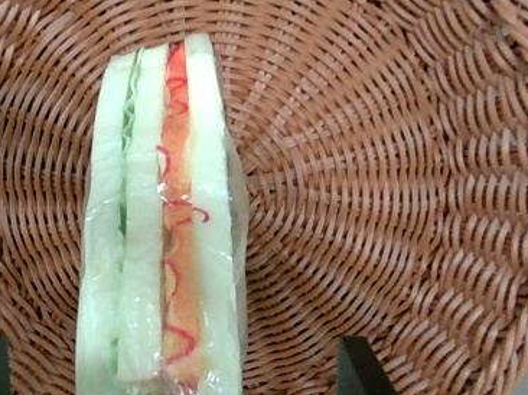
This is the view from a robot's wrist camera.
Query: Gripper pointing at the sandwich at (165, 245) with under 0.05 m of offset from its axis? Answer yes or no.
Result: Yes
